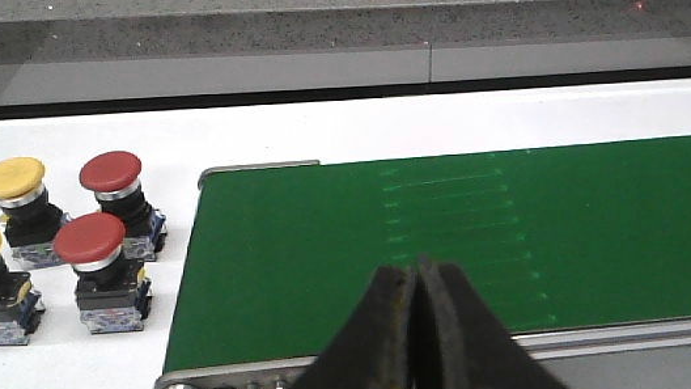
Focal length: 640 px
Which side of the image centre has room free of the yellow round-capped button at <16, 176>, left or right?
(A) left (B) right
(B)
For the slowest grab of the red button at <110, 172>, should the gripper parked at the right or left edge of the picture be used?
(A) right (B) left
(A)
